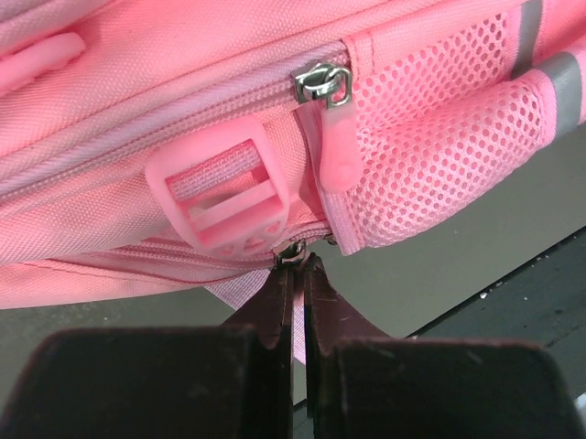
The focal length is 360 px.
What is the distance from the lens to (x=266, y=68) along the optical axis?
101 mm

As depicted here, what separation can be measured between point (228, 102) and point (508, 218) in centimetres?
19.8

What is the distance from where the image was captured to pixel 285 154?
12.1 cm

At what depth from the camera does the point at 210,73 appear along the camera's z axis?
0.324 ft

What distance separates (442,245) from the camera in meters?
0.22

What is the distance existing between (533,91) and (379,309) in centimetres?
14.2

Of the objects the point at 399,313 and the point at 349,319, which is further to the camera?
the point at 399,313

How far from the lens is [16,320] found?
0.17 meters

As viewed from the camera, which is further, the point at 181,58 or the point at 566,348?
the point at 566,348

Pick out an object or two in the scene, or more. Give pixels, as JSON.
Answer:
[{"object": "mesh side pocket", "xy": [430, 137]}, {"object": "pink plastic buckle", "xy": [230, 196]}]

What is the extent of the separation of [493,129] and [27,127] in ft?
0.44

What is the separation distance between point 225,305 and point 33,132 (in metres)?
0.12

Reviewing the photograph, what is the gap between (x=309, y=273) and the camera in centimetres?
12.2

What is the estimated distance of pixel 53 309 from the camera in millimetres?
172

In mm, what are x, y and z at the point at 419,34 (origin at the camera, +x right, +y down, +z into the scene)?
(35, -53, 101)

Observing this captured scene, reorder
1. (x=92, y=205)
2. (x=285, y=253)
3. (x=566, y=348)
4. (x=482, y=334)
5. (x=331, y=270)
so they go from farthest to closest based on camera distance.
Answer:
1. (x=566, y=348)
2. (x=331, y=270)
3. (x=285, y=253)
4. (x=92, y=205)
5. (x=482, y=334)

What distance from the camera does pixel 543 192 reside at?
0.746ft

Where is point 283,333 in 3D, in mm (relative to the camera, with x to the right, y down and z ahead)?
(-3, 24, 76)
